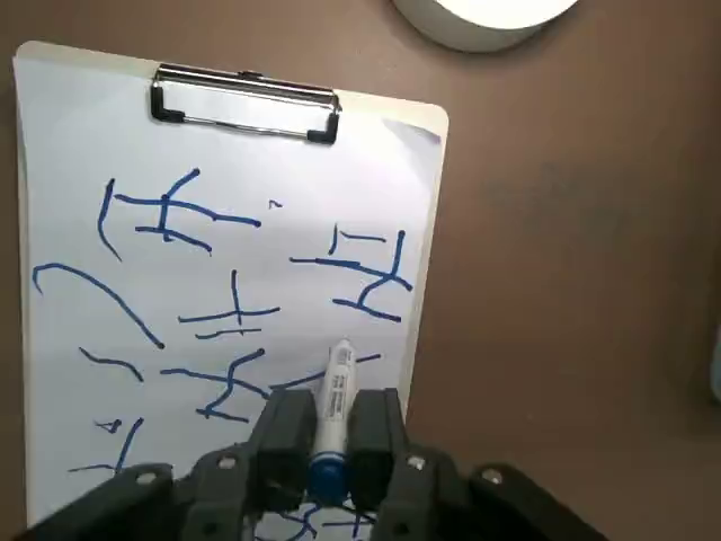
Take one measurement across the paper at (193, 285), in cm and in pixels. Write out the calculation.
True size ≈ 21.7 cm
Edge pixels: (25, 290), (418, 279)
Apparent size = √((418 - 25)² + (290 - 279)²) = 393 px
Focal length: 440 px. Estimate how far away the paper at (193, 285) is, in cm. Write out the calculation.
Depth = focal length · true size / apparent size = 440 · 21.7 / 393 = 24.3 cm
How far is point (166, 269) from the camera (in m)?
0.24
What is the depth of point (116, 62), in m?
0.22
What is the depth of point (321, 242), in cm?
25.0
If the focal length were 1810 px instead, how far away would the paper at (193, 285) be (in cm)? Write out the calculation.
Depth = focal length · true size / apparent size = 1810 · 21.7 / 393 = 99.9 cm
